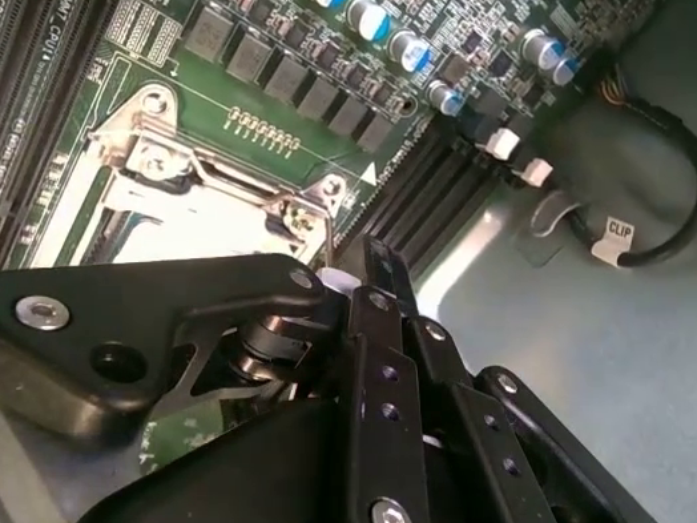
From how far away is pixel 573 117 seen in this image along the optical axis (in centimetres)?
17.7

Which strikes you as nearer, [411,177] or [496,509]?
[496,509]

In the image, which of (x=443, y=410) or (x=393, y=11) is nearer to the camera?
(x=443, y=410)

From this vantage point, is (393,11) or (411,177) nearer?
(393,11)

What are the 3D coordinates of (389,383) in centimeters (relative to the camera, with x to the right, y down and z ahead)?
(0.7, 2.1, 8.7)

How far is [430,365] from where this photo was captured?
104 millimetres

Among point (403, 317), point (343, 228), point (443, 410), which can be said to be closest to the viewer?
point (443, 410)

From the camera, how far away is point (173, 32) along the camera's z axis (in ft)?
0.396

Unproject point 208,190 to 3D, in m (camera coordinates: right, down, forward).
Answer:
(-0.037, -0.019, 0.142)

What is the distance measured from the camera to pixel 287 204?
15.5 centimetres

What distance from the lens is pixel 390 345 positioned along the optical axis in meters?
0.102

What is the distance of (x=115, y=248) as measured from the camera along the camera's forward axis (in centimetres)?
14.4

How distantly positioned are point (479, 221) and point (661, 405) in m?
0.088

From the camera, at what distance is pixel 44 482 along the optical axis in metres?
0.061

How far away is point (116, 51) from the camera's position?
11.9cm

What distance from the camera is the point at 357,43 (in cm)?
13.7

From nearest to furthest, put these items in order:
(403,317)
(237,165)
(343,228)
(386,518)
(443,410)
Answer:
(386,518) → (443,410) → (403,317) → (237,165) → (343,228)

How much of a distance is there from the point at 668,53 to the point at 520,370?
107 millimetres

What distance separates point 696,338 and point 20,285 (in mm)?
153

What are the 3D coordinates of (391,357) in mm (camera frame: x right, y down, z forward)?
(8, 18, 95)

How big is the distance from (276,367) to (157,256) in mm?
62

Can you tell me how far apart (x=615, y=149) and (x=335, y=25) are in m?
0.095

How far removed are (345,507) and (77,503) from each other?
0.102 ft
